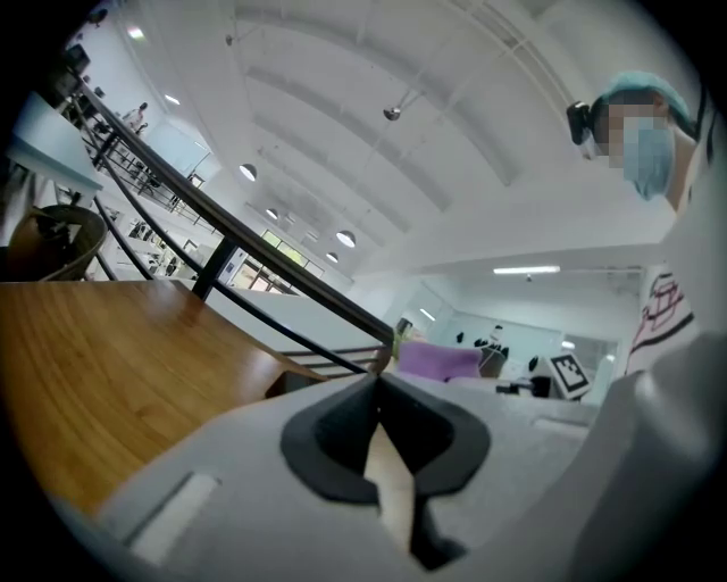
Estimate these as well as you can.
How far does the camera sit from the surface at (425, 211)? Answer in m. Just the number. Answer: 4.130
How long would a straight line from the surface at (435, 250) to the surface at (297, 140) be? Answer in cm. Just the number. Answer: 481.9
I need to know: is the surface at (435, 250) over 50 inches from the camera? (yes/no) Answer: yes
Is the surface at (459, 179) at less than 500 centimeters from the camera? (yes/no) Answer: yes
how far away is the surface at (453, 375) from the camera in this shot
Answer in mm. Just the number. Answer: 215
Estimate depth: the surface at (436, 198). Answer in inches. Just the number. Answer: 143.3
